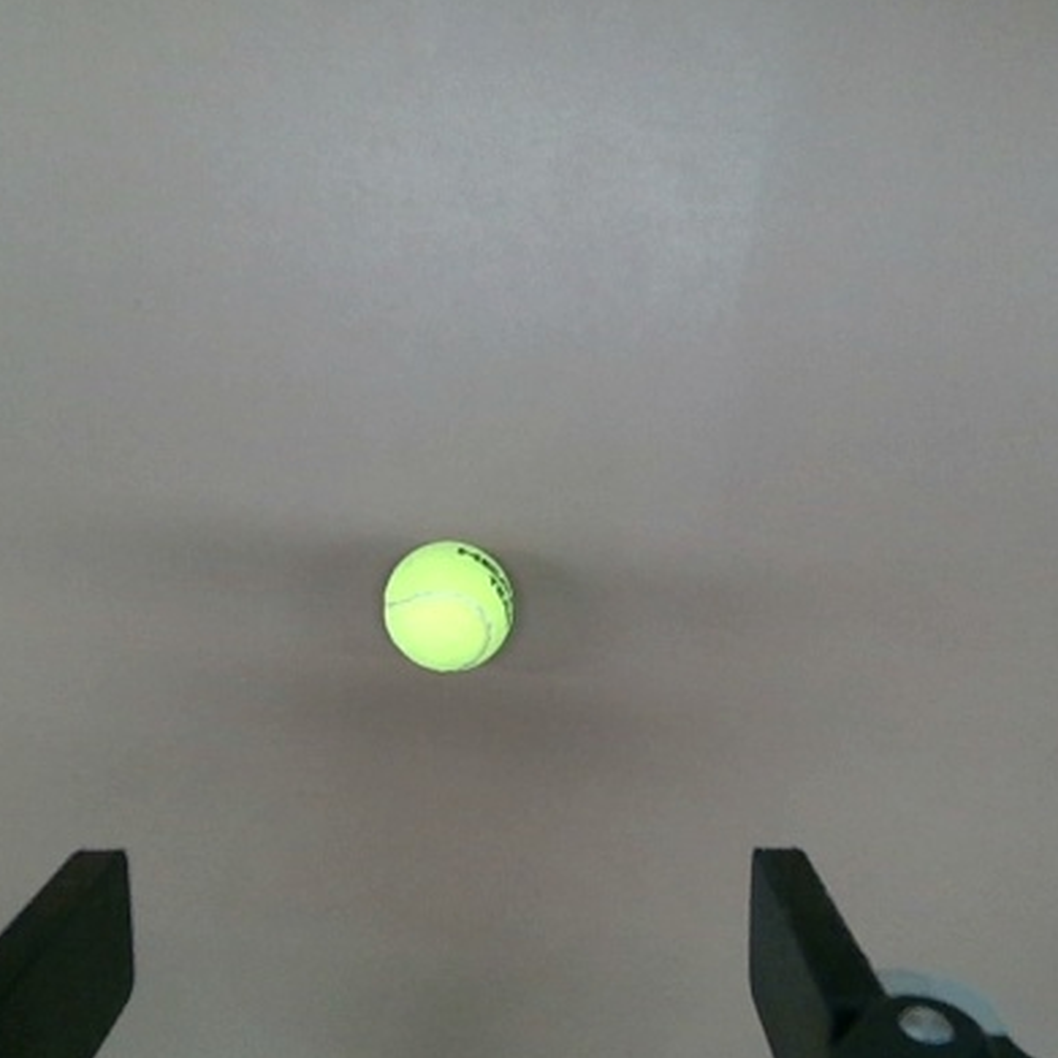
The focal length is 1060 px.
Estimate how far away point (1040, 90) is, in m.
0.527
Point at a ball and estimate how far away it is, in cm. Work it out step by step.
Position in the image: (451, 595)
Edge pixels: (447, 541), (447, 671)
Size in pixels = 671 − 541 = 130 px
Real size ≈ 6.6 cm
Depth = focal length × real size / size in pixels = 1060 × 6.6 / 130 = 53.8 cm
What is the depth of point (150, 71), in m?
0.528
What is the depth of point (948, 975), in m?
0.601
